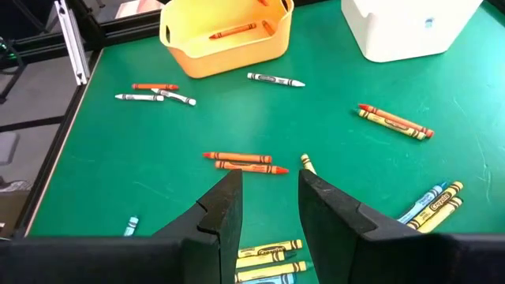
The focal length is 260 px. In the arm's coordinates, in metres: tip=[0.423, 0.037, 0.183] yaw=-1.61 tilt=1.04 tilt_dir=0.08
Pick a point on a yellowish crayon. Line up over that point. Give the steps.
Yellowish crayon: at (289, 244)
Going straight down, the gripper lands at: (298, 269)
Error right in the image ≈ -0.006 m
Error up in the image ≈ 0.022 m
Image right, in the arm's axes = (cos(yaw), sin(yaw)) = (cos(-1.61), sin(-1.61)) = (-0.039, -0.999)
Image up, in the arm's axes = (-sin(yaw), cos(yaw)) = (0.999, -0.039)
Move = error right × image right + error up × image up = -0.006 × (-0.039, -0.999) + 0.022 × (0.999, -0.039) = (0.022, 0.005) m
Goal = tip + move = (0.423, 0.037) + (0.022, 0.005) = (0.445, 0.042) m
Length of the move = √(0.022² + 0.005²) = 0.023 m
Already lined up (within 0.02 m)? 0.023 ≥ 0.02, so no
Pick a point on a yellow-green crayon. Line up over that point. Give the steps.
Yellow-green crayon: at (454, 202)
Going straight down, the gripper lands at: (298, 269)
Error right in the image ≈ 0.161 m
Error up in the image ≈ 0.054 m
Image right, in the arm's axes = (cos(yaw), sin(yaw)) = (cos(-1.61), sin(-1.61)) = (-0.039, -0.999)
Image up, in the arm's axes = (-sin(yaw), cos(yaw)) = (0.999, -0.039)
Move = error right × image right + error up × image up = 0.161 × (-0.039, -0.999) + 0.054 × (0.999, -0.039) = (0.048, -0.163) m
Goal = tip + move = (0.423, 0.037) + (0.048, -0.163) = (0.471, -0.126) m
Length of the move = √(0.048² + (-0.163)²) = 0.170 m
Already lined up (within 0.02 m)? 0.170 ≥ 0.02, so no
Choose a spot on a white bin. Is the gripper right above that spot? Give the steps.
White bin: at (404, 28)
Going straight down, the gripper lands at: (298, 269)
Error right in the image ≈ 0.173 m
Error up in the image ≈ 0.270 m
Image right, in the arm's axes = (cos(yaw), sin(yaw)) = (cos(-1.61), sin(-1.61)) = (-0.039, -0.999)
Image up, in the arm's axes = (-sin(yaw), cos(yaw)) = (0.999, -0.039)
Move = error right × image right + error up × image up = 0.173 × (-0.039, -0.999) + 0.270 × (0.999, -0.039) = (0.263, -0.183) m
Goal = tip + move = (0.423, 0.037) + (0.263, -0.183) = (0.686, -0.146) m
Length of the move = √(0.263² + (-0.183)²) = 0.320 m
Lined up (within 0.02 m)? 0.320 ≥ 0.02, so no
